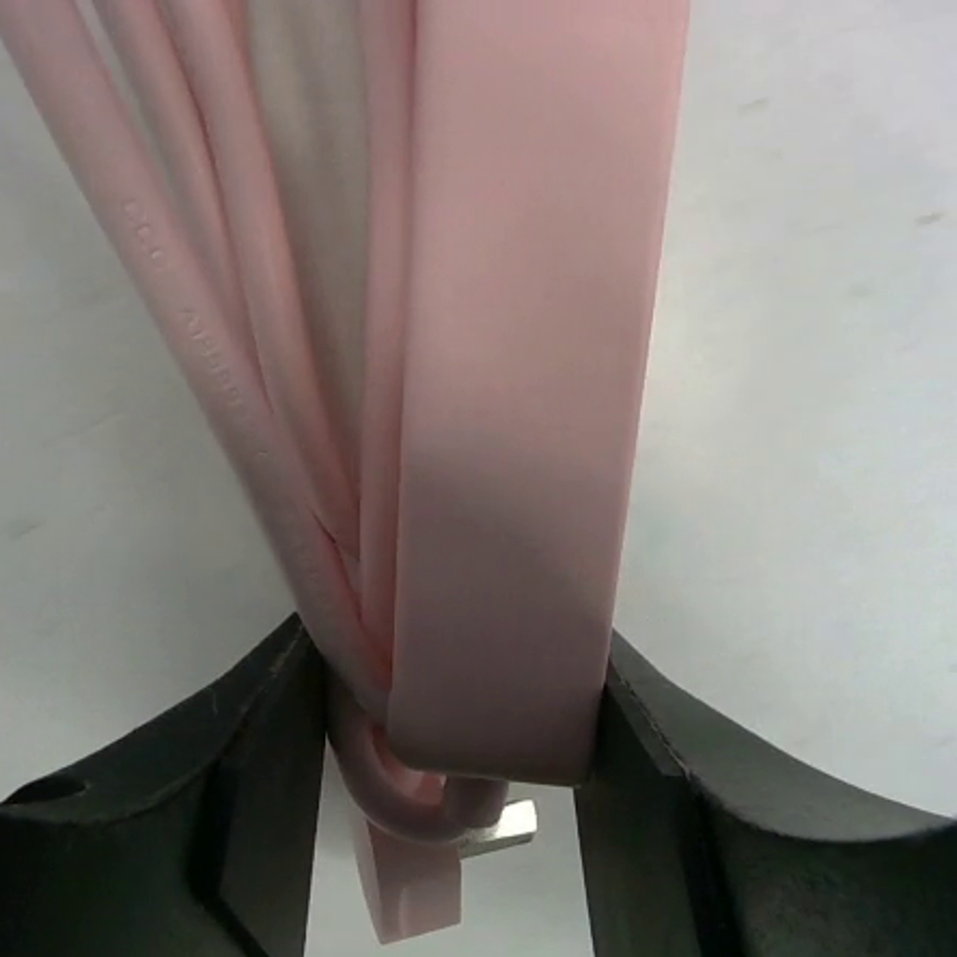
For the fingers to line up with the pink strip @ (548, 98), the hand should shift 0.5 inches right.
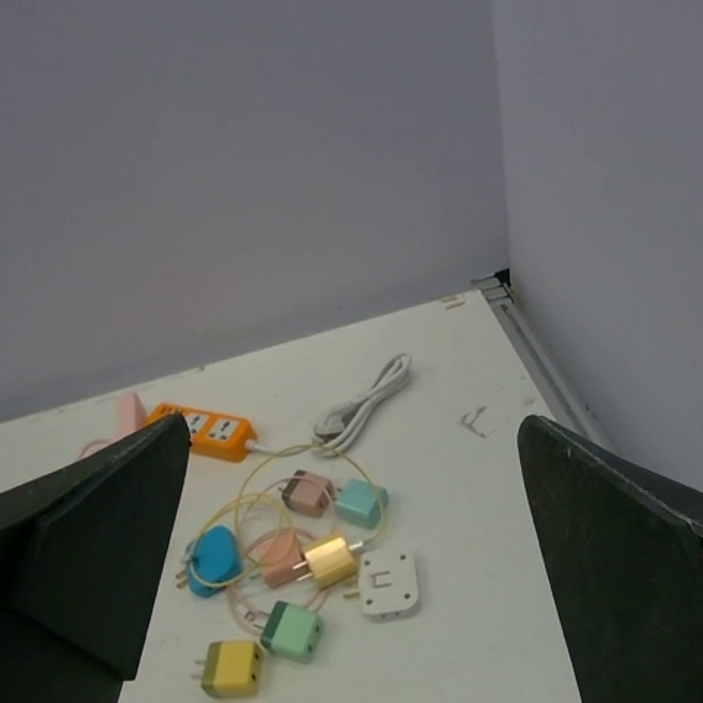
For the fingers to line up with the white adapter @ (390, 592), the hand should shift 1.3 inches right.
